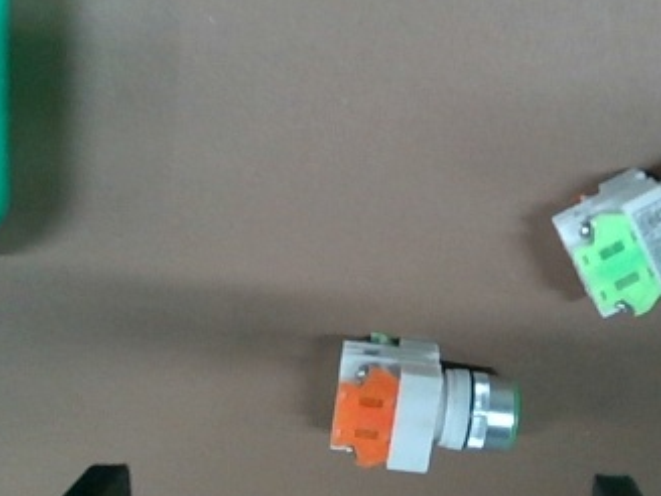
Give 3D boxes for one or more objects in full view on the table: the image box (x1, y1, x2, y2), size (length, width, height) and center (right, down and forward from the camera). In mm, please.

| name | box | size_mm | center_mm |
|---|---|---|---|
| orange and white switch | [330, 335, 520, 474] | [62, 38, 29] | [33, 53, 274] |

